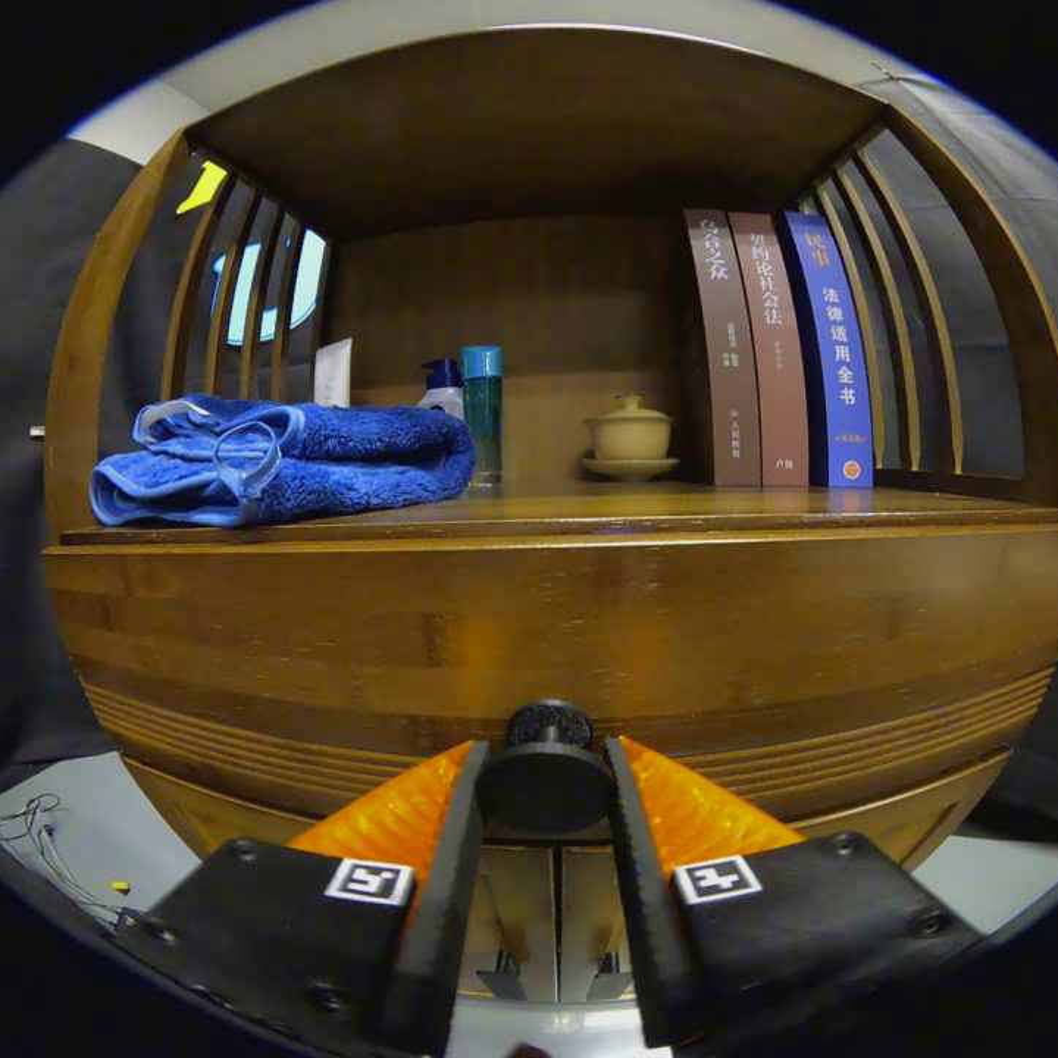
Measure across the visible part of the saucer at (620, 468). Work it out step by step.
Real size ≈ 7.3 cm
Opposite edges: (585, 468), (672, 468)
Size in pixels = 672 - 585 = 87 px
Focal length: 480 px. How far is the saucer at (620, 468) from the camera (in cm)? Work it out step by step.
Distance from the camera = focal length * real size / size in pixels = 480 * 7.3 / 87 = 40.3 cm
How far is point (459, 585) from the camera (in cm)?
14.0
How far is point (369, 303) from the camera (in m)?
0.452
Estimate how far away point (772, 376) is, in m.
0.301
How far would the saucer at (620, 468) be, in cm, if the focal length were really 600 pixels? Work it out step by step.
Distance from the camera = focal length * real size / size in pixels = 600 * 7.3 / 87 = 50.3 cm
